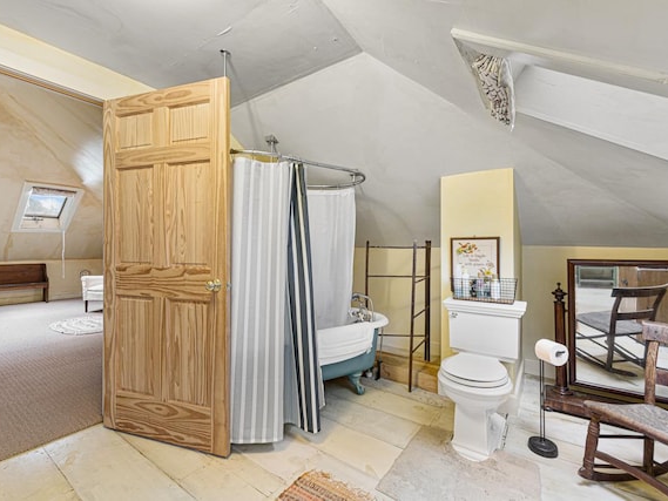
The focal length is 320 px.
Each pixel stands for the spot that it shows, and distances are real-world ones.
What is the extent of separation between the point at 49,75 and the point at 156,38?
2.26 ft

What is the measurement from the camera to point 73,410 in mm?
2192

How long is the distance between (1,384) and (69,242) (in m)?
4.21

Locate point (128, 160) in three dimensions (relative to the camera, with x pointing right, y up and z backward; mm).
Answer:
(-1279, 562, -1957)

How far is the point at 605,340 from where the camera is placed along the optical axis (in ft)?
7.69

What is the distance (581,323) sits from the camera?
2435 mm

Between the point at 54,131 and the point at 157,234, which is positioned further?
the point at 54,131

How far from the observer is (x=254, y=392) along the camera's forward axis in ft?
6.12

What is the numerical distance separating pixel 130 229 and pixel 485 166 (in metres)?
2.45

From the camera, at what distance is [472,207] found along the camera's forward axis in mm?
2461

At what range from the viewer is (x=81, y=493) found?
58.7 inches

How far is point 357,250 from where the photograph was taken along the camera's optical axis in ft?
12.5

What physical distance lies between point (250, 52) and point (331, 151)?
103 centimetres

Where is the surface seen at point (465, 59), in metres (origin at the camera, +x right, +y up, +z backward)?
(0.53, 0.77, -1.30)

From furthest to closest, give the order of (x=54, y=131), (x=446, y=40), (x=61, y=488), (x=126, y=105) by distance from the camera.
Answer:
(x=54, y=131), (x=126, y=105), (x=61, y=488), (x=446, y=40)

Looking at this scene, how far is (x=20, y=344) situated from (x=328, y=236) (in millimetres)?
3735

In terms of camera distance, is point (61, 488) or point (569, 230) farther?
point (569, 230)

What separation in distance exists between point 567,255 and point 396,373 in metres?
1.78

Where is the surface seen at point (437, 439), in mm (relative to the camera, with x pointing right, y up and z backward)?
(638, -1171, -1992)

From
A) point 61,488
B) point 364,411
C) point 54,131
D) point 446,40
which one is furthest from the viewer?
point 54,131

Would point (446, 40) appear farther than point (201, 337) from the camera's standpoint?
No

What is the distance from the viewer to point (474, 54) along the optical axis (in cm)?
126

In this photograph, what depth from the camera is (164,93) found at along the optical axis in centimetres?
189
